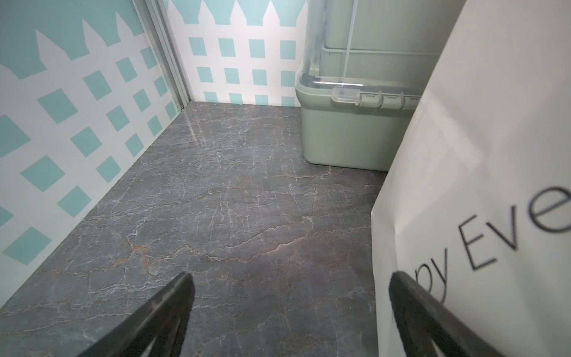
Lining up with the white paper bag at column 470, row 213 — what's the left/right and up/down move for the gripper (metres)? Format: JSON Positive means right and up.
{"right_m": 0.074, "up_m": 0.038}
